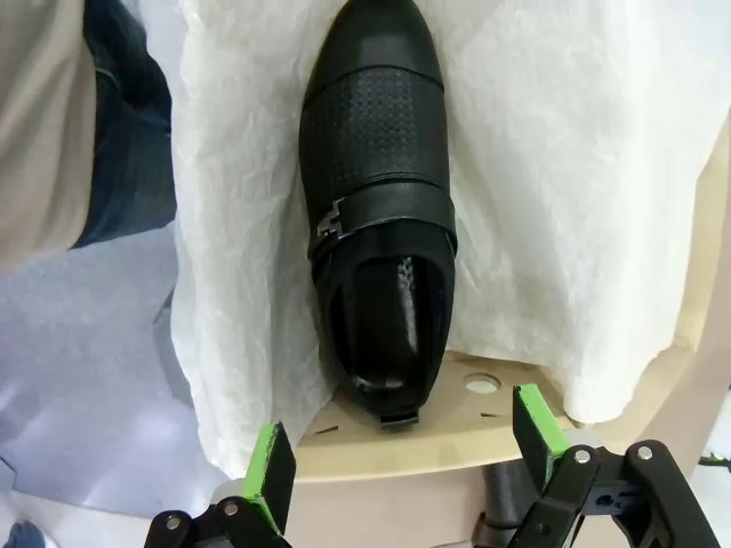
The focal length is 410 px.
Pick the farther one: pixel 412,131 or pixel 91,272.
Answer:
Pixel 91,272 is the more distant one.
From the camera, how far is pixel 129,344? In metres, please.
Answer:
Looks like 1.195 m.
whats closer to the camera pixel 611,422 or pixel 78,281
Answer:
That would be pixel 611,422.
